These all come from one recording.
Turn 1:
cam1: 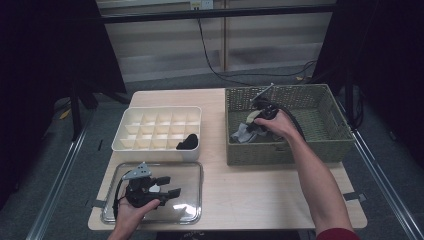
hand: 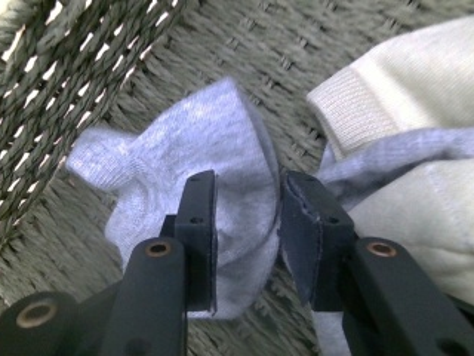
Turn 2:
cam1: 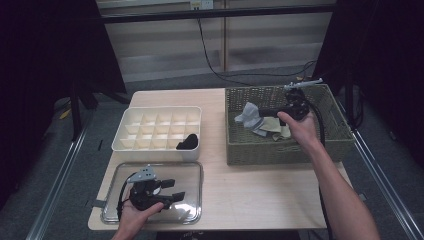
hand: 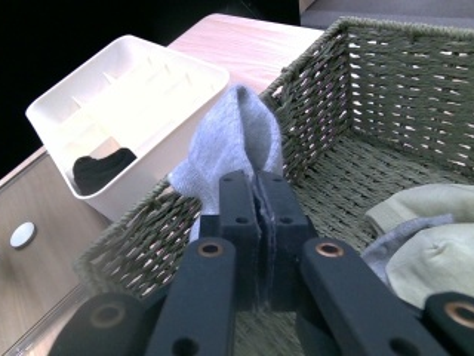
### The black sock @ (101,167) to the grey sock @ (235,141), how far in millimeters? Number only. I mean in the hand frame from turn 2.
212

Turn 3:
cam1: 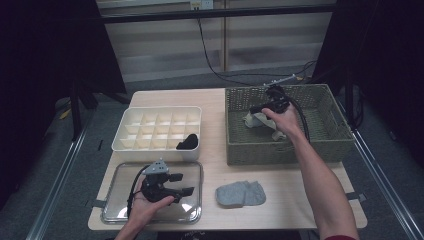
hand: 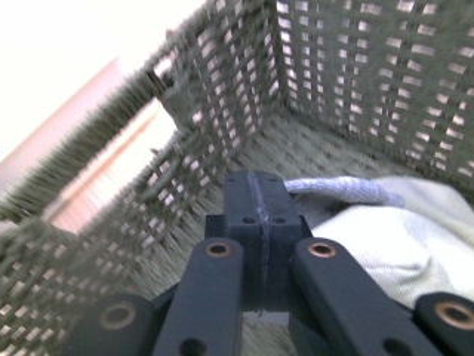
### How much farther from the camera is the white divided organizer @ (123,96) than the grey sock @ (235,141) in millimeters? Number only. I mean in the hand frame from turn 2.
326

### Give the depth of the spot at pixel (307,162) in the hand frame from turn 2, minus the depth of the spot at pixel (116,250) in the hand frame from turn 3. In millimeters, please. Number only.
113

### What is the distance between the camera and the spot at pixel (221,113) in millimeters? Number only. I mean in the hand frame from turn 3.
200

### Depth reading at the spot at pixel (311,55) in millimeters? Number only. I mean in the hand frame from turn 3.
196

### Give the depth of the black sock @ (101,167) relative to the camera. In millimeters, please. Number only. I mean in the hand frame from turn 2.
303

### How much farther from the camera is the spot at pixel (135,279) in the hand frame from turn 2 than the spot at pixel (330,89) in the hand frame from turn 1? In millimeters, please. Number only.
115

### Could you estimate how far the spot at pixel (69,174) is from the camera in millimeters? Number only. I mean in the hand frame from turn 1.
153

